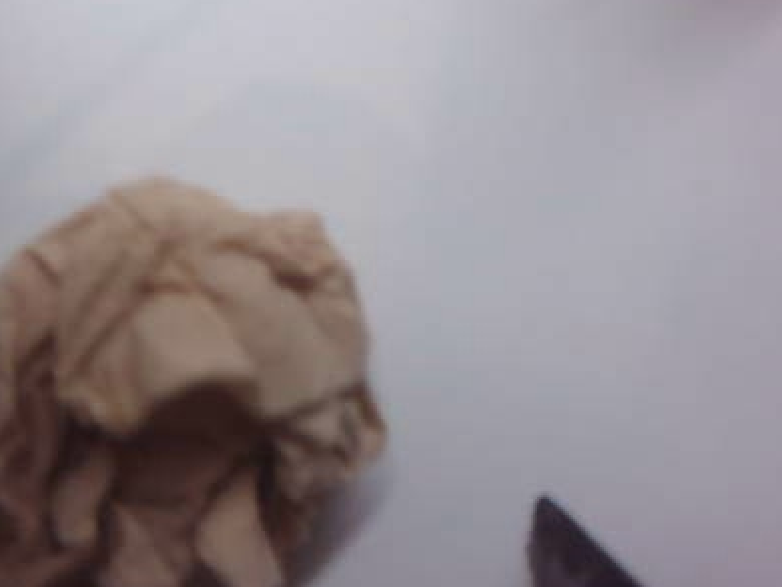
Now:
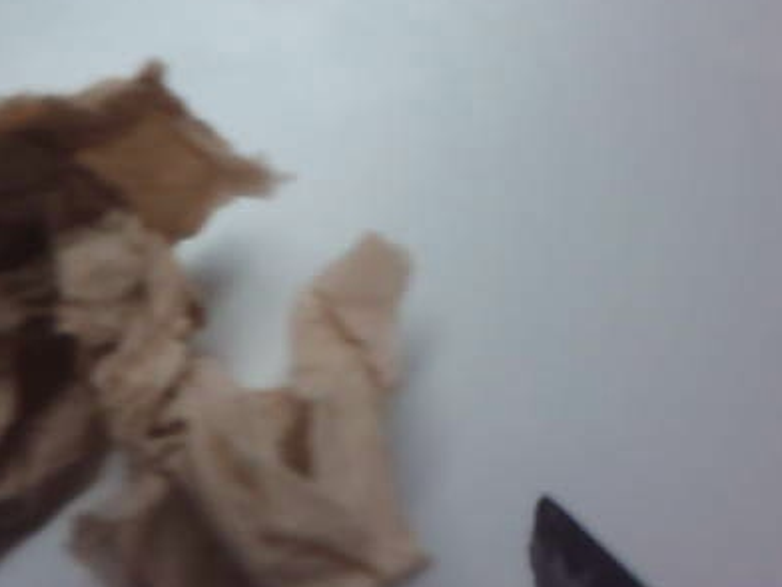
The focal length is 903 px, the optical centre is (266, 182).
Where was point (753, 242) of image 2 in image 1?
out of view
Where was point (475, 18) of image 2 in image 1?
out of view
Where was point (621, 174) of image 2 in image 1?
out of view
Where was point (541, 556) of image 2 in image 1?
on the gripper
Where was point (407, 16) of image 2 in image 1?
out of view
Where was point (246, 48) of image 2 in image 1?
out of view
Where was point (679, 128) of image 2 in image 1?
out of view
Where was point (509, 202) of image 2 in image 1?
out of view
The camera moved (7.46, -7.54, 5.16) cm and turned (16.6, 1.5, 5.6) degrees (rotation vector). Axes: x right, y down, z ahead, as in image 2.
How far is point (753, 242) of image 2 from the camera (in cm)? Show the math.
Same point in image 1: out of view, so can't triangulate
Depth ≈ 16.1 cm
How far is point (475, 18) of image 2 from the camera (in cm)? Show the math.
Same point in image 1: out of view, so can't triangulate
Depth ≈ 17.6 cm
